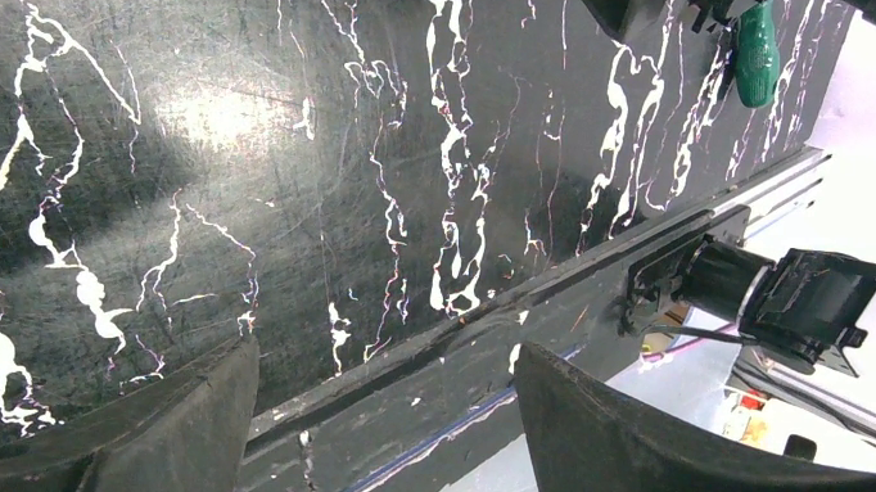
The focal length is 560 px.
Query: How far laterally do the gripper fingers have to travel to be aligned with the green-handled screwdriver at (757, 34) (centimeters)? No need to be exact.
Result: right 26
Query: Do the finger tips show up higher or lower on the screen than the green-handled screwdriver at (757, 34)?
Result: lower
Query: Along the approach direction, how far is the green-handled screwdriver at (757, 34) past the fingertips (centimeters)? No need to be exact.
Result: 30
